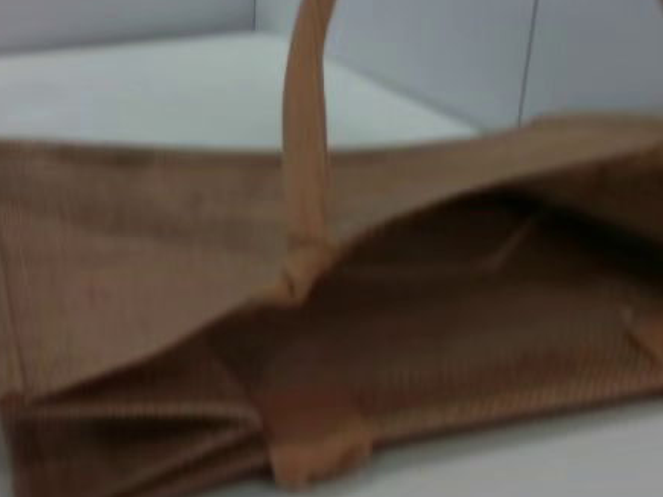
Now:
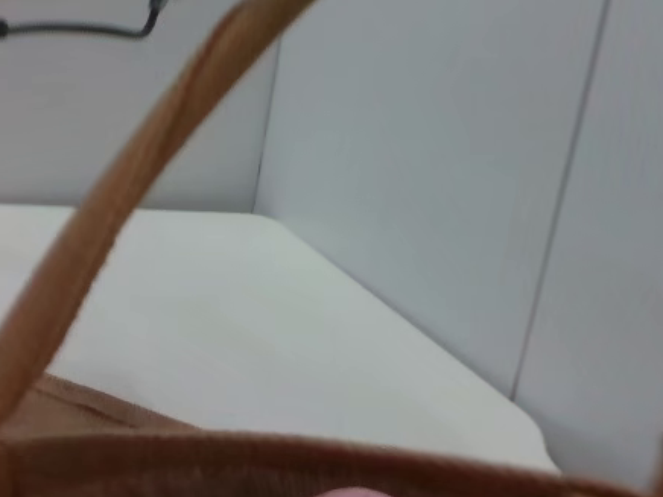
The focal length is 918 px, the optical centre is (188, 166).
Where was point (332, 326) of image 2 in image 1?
[340, 109]
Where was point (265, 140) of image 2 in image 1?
out of view
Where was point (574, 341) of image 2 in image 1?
[565, 77]
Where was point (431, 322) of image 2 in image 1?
[432, 93]
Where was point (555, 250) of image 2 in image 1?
out of view
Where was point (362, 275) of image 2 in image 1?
[364, 65]
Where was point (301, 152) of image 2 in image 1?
out of view
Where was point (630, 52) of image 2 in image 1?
out of view
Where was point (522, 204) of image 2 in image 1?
out of view
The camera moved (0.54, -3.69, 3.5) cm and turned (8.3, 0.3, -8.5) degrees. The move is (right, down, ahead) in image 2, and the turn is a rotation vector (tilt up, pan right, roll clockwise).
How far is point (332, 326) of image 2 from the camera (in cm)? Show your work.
Same point in image 1: (340, 109)
Lens distortion: small
With the camera's turn undone = (340, 109) rotated by (-8.3, -0.3, 8.5) degrees = (332, 265)
Shift in y = 265 - 326 = -61 px
Pixels from centre = 265 - 166 = 99 px
Depth = (focal length × move down - pixels from centre × move ahead) / shift = (918 × (-3.69) - 99 × 3.5) / (-61) = (-3387.42 - 346.5) / (-61) = -3733.92 / (-61) = 61.2 cm
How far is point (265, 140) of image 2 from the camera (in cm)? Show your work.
Same point in image 1: out of view, so can't triangulate
Depth ≈ 86.5 cm
